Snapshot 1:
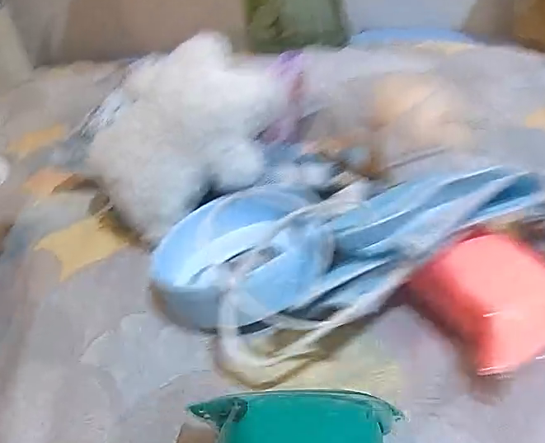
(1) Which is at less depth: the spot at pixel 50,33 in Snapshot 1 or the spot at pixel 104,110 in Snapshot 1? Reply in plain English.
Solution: The spot at pixel 50,33 in Snapshot 1 and the spot at pixel 104,110 in Snapshot 1 differ in depth, and the closer of them is the spot at pixel 104,110 in Snapshot 1.
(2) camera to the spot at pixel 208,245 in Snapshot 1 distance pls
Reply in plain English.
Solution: The image puts the spot at pixel 208,245 in Snapshot 1 at a depth of 8.5 inches.
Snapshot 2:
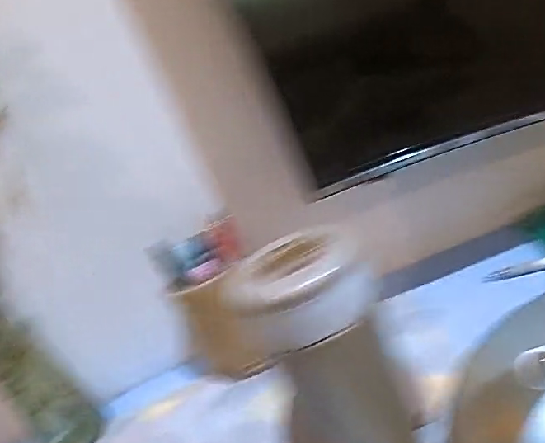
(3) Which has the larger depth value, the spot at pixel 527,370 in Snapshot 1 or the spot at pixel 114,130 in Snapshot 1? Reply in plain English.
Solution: Between the spot at pixel 114,130 in Snapshot 1 and the spot at pixel 527,370 in Snapshot 1, the one that lies farther from the camera is the spot at pixel 114,130 in Snapshot 1.
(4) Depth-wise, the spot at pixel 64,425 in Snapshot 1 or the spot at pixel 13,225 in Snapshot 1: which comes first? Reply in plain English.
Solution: Looking at the spot at pixel 64,425 in Snapshot 1 and the spot at pixel 13,225 in Snapshot 1, the camera sits closer to the spot at pixel 64,425 in Snapshot 1.
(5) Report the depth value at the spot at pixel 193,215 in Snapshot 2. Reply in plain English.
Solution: As far as I can tell, the spot at pixel 193,215 in Snapshot 2 is 22.2 inches from the camera.
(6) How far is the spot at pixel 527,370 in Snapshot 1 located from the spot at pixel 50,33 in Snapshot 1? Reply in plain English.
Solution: The spot at pixel 50,33 in Snapshot 1 lies at a distance from the spot at pixel 527,370 in Snapshot 1 of about 24.1 inches.
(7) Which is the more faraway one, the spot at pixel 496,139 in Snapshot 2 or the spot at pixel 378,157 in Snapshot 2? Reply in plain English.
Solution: Between the spot at pixel 496,139 in Snapshot 2 and the spot at pixel 378,157 in Snapshot 2, the object deeper in the scene is the spot at pixel 496,139 in Snapshot 2.
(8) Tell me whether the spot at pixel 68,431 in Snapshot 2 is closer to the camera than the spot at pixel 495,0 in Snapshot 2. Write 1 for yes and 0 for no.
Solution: 0
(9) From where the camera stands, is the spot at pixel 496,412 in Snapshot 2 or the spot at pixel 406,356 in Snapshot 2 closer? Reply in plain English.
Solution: In the depth comparison of the spot at pixel 496,412 in Snapshot 2 and the spot at pixel 406,356 in Snapshot 2, the closer one is the spot at pixel 496,412 in Snapshot 2.
